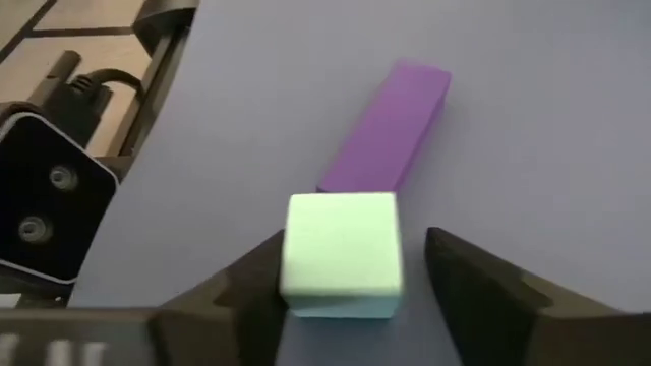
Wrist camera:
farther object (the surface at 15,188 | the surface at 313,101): the surface at 313,101
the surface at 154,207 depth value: 13.0 cm
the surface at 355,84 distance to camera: 16.0 cm
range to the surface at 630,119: 13.9 cm
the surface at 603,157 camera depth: 13.0 cm
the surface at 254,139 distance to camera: 14.6 cm
